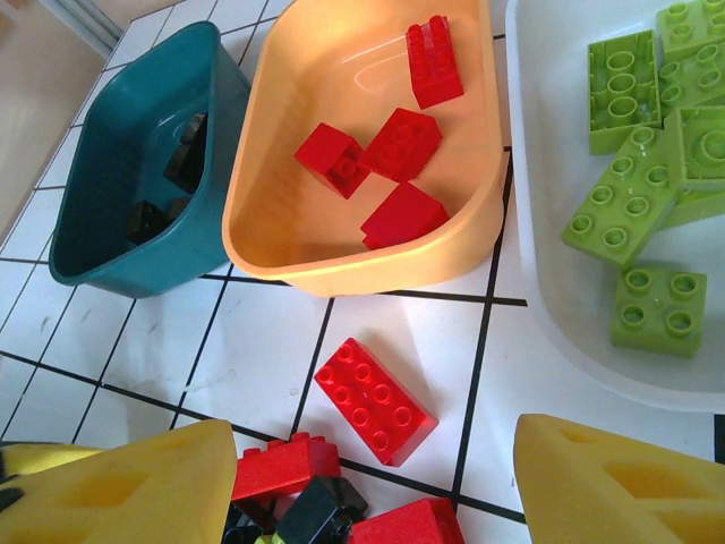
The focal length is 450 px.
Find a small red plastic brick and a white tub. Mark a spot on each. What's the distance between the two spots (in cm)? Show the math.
Small red plastic brick: at (383, 414), depth ≈ 22.1 cm
White tub: at (549, 33), depth ≈ 25.9 cm
Gap in the image plane ≈ 23.2 cm
Depth gap = 25.9 - 22.1 = 3.8 cm
Straight-line distance = √(gap in the image plane² + depth gap²) = √(23.2² + 3.8²) = 23.5 cm
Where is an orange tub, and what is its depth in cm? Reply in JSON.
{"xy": [333, 61], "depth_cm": 36.8}
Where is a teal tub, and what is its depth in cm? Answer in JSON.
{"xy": [137, 119], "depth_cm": 45.8}
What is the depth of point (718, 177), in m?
0.175
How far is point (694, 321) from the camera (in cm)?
17.6
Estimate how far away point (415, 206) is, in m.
0.246
